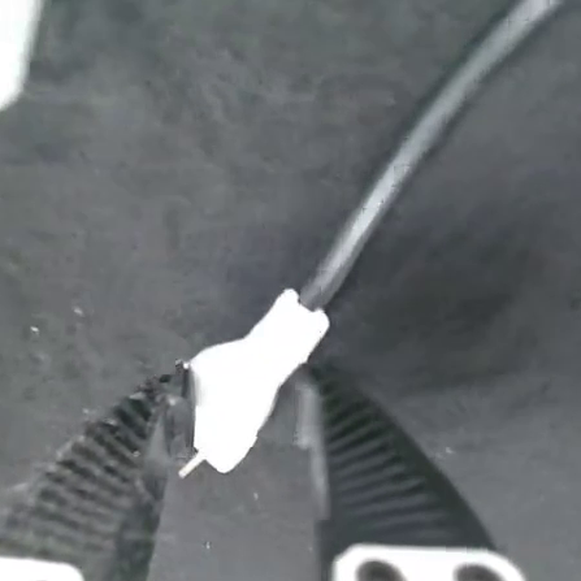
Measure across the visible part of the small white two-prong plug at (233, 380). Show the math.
Physical size ≈ 3.9 cm
Endpoints: (192, 444), (292, 290)
Apparent size = √((292 - 192)² + (444 - 290)²) = 184 px
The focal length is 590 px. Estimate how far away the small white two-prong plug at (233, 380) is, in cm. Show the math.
Distance from the camera = focal length · physical size / apparent size = 590 · 3.9 / 184 = 12.5 cm
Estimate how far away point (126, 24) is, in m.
0.088
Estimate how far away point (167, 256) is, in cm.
11.0
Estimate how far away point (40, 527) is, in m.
0.085
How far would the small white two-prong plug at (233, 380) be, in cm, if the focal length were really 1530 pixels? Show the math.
Distance from the camera = focal length · physical size / apparent size = 1530 · 3.9 / 184 = 32.4 cm
